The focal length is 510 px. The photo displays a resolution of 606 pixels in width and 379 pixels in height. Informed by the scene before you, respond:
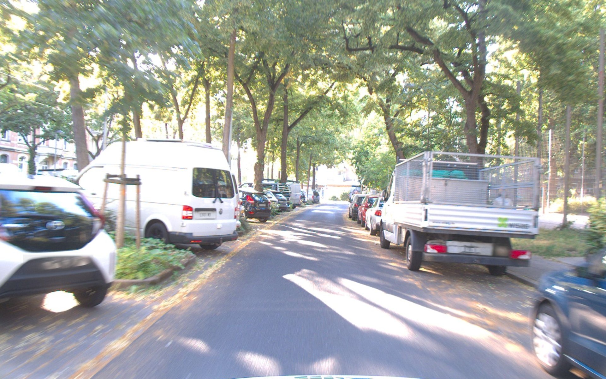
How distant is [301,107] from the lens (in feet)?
130

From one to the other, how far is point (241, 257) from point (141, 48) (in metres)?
5.11

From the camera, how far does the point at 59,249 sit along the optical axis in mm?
5379

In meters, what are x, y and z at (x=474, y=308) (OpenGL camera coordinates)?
(2.32, -1.61, -7.09)

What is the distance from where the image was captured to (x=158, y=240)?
35.4 feet

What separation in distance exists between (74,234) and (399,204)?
784 cm

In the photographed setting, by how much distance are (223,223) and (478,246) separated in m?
5.62

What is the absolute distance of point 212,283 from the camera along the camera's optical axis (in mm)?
8239

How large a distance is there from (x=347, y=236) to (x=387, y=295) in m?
10.3

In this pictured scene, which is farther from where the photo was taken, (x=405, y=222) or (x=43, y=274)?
(x=405, y=222)

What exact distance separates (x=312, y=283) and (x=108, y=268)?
3.57m

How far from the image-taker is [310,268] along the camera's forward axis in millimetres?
10036

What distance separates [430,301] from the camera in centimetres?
737

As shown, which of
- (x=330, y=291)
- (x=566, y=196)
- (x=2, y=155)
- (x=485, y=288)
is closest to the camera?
(x=330, y=291)

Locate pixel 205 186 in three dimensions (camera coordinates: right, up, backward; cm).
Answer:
(-231, 0, -1147)

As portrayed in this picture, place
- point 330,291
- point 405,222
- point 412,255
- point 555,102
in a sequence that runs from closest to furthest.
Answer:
point 330,291 < point 412,255 < point 405,222 < point 555,102

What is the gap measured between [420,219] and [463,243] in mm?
874

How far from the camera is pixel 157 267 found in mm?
8010

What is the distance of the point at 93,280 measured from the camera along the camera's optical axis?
18.0 ft

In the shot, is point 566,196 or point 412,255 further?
point 566,196

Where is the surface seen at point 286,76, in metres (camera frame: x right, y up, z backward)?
(-1.32, 6.43, -31.46)

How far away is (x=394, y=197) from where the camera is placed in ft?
40.8

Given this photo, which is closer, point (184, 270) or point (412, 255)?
point (184, 270)
